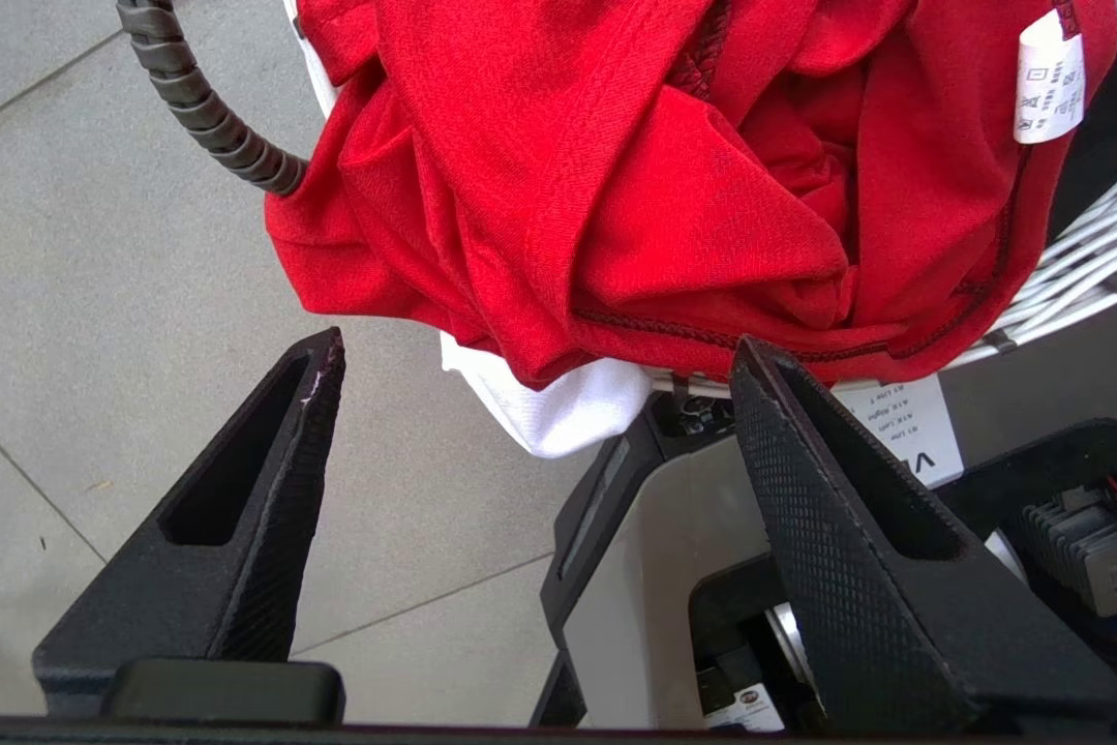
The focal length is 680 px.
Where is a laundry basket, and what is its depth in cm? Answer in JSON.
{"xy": [1083, 280], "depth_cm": 24.7}
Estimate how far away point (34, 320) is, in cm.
57.7
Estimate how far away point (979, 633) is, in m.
0.07
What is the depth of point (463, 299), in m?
0.21
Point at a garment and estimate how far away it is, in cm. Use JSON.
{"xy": [637, 179], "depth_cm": 14.3}
